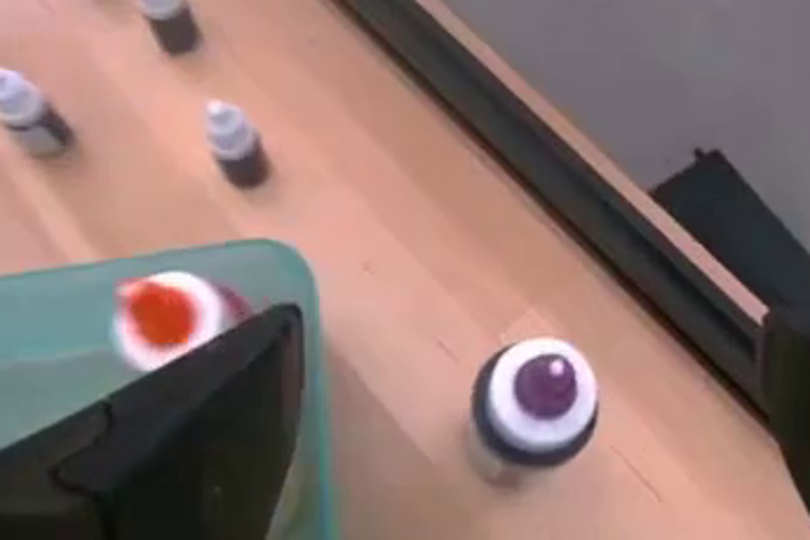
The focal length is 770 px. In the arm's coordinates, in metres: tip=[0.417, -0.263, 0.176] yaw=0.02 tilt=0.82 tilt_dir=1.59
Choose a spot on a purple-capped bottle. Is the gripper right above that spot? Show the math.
Purple-capped bottle: pixel (534, 402)
Spot straight below the gripper: (497, 512)
Gap right in the picture: about 0.005 m
Gap up in the picture: about 0.014 m
Picture right, in the arm's axes = (cos(yaw), sin(yaw)) = (cos(0.02), sin(0.02)) = (1.000, 0.020)
Picture up, in the arm's axes = (-sin(yaw), cos(yaw)) = (-0.020, 1.000)
Move = gap right * picture right + gap up * picture up = 0.005 * (1.000, 0.020) + 0.014 * (-0.020, 1.000) = (0.005, 0.014) m
New position = tip + move = (0.417, -0.263) + (0.005, 0.014) = (0.422, -0.249) m
Distance to move = sqrt(0.005^2 + 0.014^2) = 0.015 m
Lined up (within 0.02 m)? 0.015 < 0.02, so yes
